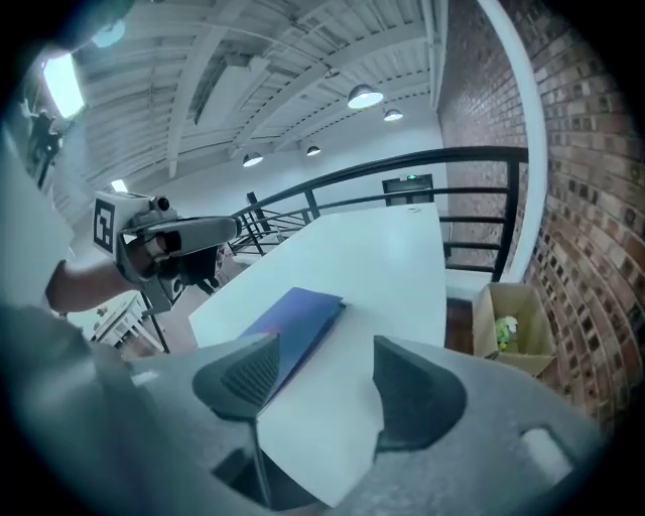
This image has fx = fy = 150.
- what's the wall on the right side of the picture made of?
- It's a brick wall.
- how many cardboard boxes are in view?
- There is one cardboard box.
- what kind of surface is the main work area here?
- It's a plain white tabletop.
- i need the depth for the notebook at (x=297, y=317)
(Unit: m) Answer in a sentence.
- The z-distance from the camera to the notebook at (x=297, y=317) is 0.25 metres.
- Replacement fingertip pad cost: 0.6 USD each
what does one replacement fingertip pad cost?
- Each one costs 0.6 USD.
